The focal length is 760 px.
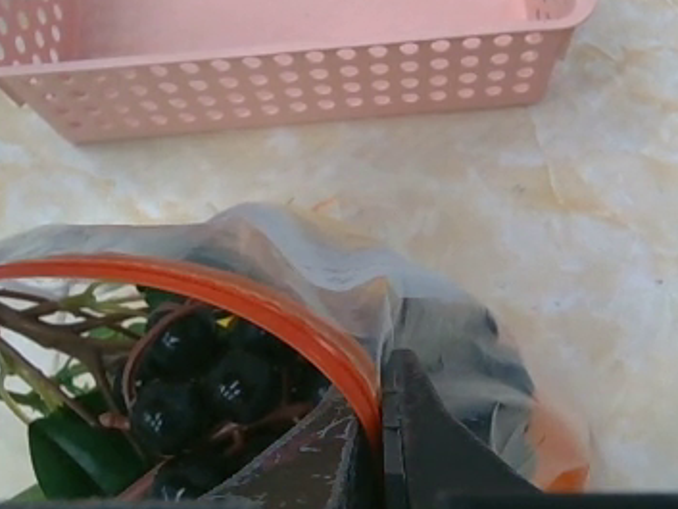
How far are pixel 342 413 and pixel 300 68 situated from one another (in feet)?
0.913

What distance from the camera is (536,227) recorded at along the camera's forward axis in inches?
15.35

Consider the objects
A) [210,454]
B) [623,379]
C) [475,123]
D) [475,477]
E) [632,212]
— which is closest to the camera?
[475,477]

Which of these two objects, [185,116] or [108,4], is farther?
[108,4]

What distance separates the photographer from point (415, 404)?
0.109 meters

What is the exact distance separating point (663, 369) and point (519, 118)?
0.156 m

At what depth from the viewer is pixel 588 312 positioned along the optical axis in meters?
0.372

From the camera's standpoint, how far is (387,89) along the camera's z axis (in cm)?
38.7

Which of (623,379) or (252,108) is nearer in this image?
(623,379)

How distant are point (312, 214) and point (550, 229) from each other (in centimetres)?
12.6

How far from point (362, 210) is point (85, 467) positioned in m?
0.235

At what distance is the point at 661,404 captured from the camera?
1.155 ft

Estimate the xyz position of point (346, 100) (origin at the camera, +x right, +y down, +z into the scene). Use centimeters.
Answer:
(0.5, -8.1, 39.7)

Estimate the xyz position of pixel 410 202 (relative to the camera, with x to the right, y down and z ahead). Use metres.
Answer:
(0.039, -0.028, 0.402)

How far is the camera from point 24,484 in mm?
371

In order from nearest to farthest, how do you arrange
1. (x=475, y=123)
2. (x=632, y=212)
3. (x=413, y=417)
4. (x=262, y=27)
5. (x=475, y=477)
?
(x=475, y=477), (x=413, y=417), (x=632, y=212), (x=475, y=123), (x=262, y=27)

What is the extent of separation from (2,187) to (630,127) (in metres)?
0.348

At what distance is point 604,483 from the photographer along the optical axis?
343 mm

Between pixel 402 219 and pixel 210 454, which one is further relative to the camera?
pixel 402 219

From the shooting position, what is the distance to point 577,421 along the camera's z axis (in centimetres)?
34.9

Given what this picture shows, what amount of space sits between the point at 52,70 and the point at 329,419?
0.974 ft

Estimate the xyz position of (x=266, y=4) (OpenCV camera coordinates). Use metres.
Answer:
(-0.042, -0.148, 0.451)

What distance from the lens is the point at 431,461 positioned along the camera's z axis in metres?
0.088
